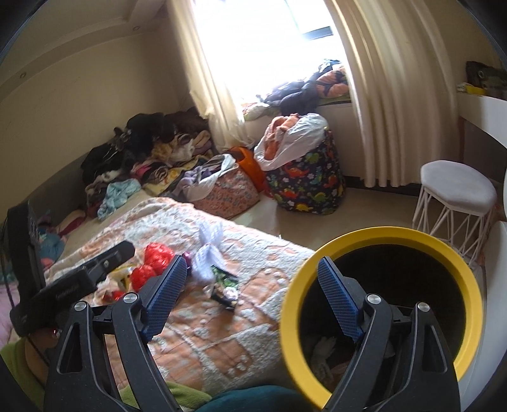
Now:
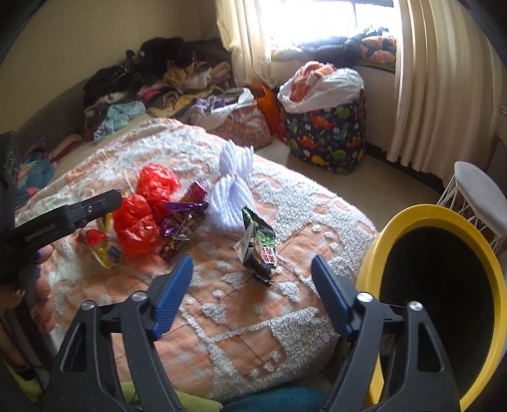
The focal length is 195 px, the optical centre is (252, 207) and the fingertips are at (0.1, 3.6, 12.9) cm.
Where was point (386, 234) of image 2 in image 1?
[305, 268]
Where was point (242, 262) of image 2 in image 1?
[210, 297]
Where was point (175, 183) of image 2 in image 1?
[171, 255]
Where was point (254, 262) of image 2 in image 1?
[218, 298]
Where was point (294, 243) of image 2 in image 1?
[252, 284]
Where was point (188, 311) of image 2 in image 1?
[185, 334]
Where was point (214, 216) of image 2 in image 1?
[196, 274]
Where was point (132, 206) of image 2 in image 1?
[143, 273]
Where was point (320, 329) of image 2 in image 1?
[277, 339]
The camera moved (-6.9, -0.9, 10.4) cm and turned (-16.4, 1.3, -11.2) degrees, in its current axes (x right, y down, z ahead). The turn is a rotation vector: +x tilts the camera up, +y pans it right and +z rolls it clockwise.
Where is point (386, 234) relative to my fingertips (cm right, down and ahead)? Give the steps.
In image 1: (305, 268)
Lens distortion: too large to triangulate
Estimated depth ≈ 14.8 cm
Right of the camera ≈ 12.4 cm
Down from the camera ≈ 2.5 cm
Offset = (right, down, depth) − fingertips = (12.4, 2.5, 14.8) − (0.1, 3.6, 12.9) = (12.3, -1.1, 1.9) cm
Would the fingertips close on that exact spot? no
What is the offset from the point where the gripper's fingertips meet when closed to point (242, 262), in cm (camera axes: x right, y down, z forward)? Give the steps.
In image 1: (210, 297)
Lens distortion: too large to triangulate
Estimated depth ≈ 14.9 cm
Right of the camera = (x − centre x) × depth / focal length = (242 − 252) × 14.9 / 195 = -0.8 cm
Down from the camera = (y − centre y) × depth / focal length = (262 − 207) × 14.9 / 195 = 4.2 cm
Offset = (right, down, depth) − fingertips = (-0.8, 4.2, 14.9) − (0.1, 3.6, 12.9) = (-0.9, 0.6, 2.0) cm
Would the fingertips close on that exact spot? no
